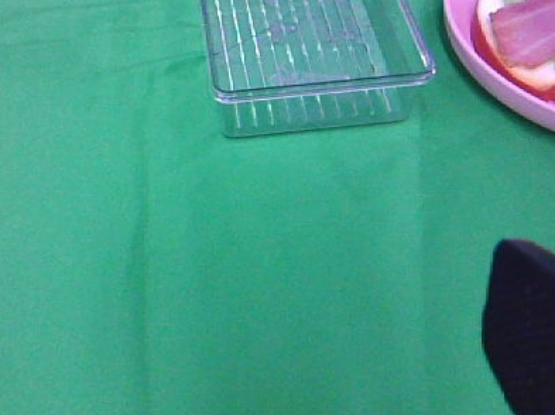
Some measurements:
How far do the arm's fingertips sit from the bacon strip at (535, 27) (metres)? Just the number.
0.409
